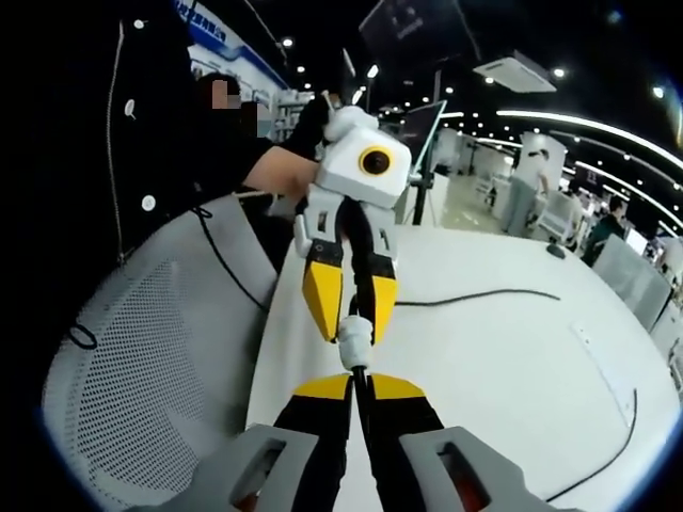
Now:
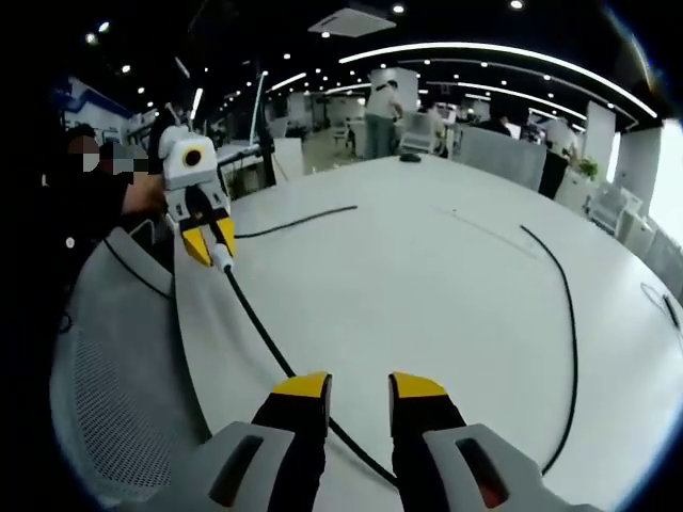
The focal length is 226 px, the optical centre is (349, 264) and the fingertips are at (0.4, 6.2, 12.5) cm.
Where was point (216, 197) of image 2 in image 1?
[383, 237]
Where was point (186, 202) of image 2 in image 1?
[336, 217]
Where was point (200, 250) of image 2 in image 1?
[326, 306]
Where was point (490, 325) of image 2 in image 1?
out of view
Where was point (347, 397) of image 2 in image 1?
out of view
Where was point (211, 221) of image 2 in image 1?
[363, 270]
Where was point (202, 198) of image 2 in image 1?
[362, 226]
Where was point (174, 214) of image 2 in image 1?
[311, 224]
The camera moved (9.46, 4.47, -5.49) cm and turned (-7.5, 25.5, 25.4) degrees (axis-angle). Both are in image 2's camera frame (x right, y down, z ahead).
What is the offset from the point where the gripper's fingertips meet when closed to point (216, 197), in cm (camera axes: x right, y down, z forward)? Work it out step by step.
In image 1: (383, 237)
Lens distortion: too large to triangulate
Depth ≈ 24.8 cm
Right of the camera ≈ -17.3 cm
Down from the camera ≈ -8.6 cm
From the fingertips = (right, down, depth) − fingertips = (-17.3, -8.6, 24.8) − (0.4, 6.2, 12.5) = (-17.7, -14.8, 12.3) cm
Would the fingertips close on that exact spot? no
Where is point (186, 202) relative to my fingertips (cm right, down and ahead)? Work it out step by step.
In image 1: (336, 217)
Lens distortion: too large to triangulate
Depth ≈ 22.2 cm
Right of the camera ≈ -20.5 cm
Down from the camera ≈ -7.8 cm
From the fingertips = (right, down, depth) − fingertips = (-20.5, -7.8, 22.2) − (0.4, 6.2, 12.5) = (-20.9, -14.0, 9.7) cm
Would the fingertips close on that exact spot? no
